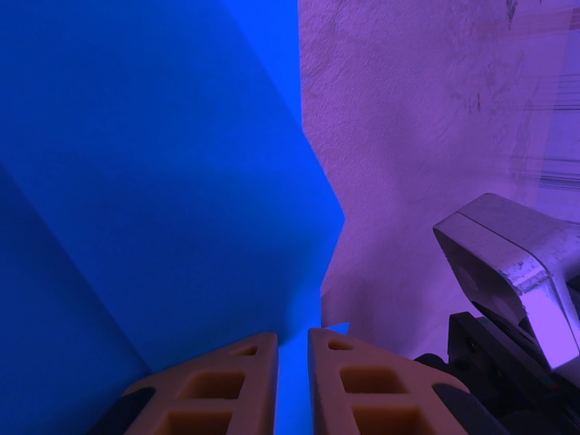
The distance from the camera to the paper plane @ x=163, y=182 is 0.066 meters.
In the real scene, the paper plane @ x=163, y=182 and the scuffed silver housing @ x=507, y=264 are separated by 0.088 meters, point to point.
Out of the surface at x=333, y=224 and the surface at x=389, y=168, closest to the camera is the surface at x=333, y=224.
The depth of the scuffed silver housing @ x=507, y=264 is 0.092 meters.
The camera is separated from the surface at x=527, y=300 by 0.090 meters.
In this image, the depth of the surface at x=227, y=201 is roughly 0.078 meters.
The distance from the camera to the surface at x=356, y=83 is 0.109 meters.
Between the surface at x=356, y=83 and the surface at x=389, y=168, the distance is 0.040 meters.
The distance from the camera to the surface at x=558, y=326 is 0.092 meters.
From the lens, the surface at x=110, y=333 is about 0.063 meters away.
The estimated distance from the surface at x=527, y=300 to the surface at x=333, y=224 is 0.055 meters.
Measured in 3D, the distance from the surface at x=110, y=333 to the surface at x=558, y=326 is 0.107 meters.
